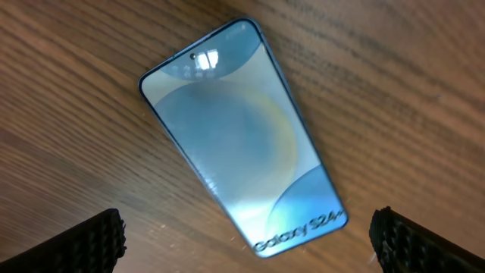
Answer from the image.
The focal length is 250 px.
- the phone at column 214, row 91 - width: 7.4 centimeters.
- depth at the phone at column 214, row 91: 13.8 centimeters.
